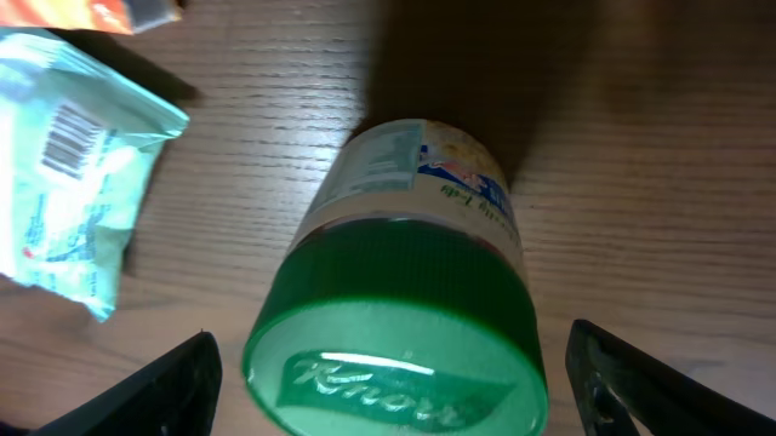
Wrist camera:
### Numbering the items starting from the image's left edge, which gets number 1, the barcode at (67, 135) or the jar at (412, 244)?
The barcode

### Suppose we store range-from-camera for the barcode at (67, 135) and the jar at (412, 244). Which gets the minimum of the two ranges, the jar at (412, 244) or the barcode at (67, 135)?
The jar

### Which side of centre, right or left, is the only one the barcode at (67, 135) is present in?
Left

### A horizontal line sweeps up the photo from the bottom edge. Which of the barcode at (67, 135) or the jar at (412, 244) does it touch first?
The jar

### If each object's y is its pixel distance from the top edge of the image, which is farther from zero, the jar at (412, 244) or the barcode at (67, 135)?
The jar

